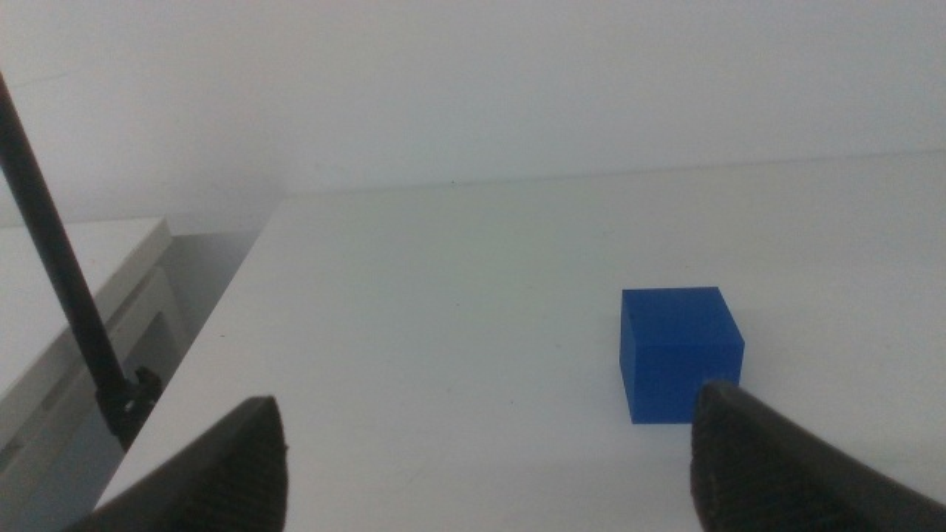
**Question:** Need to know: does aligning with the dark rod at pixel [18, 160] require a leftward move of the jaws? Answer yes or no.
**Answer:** Yes.

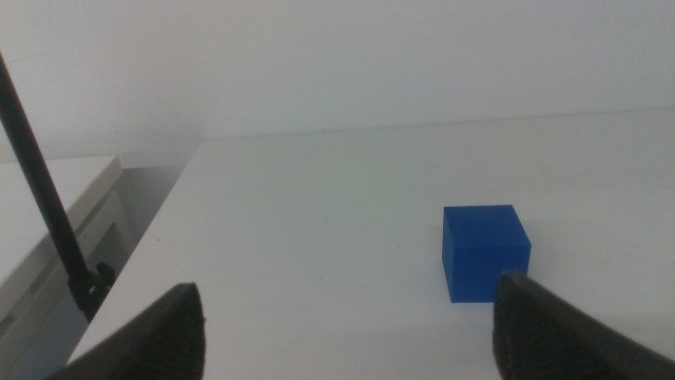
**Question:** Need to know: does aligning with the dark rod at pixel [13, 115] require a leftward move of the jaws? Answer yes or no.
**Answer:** Yes.

